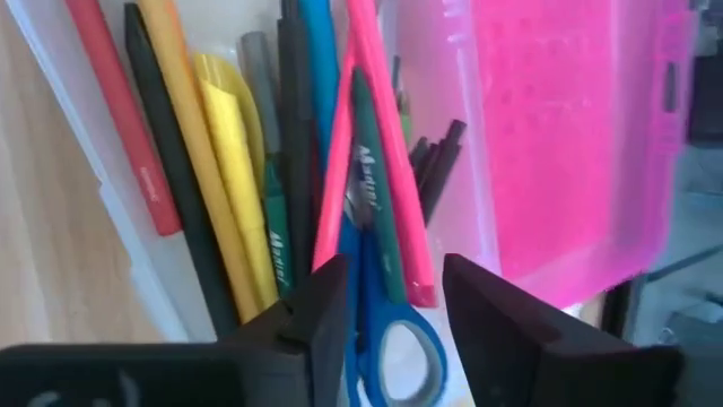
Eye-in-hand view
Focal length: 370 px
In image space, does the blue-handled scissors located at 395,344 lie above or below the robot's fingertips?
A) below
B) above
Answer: A)
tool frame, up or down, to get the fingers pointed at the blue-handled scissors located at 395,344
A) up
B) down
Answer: B)
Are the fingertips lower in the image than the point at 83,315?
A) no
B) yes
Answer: A)
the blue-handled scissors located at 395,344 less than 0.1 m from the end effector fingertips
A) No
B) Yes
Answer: B)
